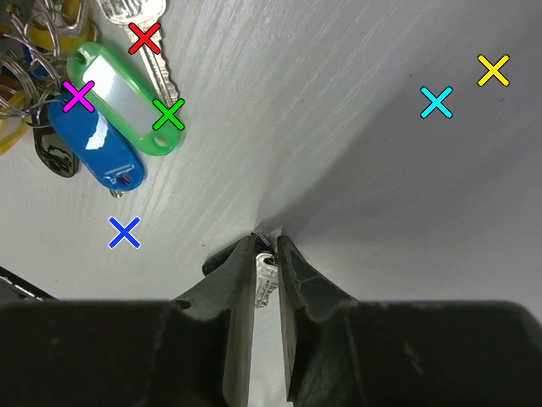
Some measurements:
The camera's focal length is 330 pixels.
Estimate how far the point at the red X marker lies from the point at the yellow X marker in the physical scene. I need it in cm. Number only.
10.7

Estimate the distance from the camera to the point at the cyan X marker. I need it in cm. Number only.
9.7

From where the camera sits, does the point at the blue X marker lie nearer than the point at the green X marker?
no

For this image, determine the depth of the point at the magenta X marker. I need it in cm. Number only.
12.7

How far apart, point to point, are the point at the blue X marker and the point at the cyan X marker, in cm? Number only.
16.5

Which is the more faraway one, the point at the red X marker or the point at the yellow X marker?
point at the red X marker

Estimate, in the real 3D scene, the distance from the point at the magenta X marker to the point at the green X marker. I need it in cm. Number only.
3.7

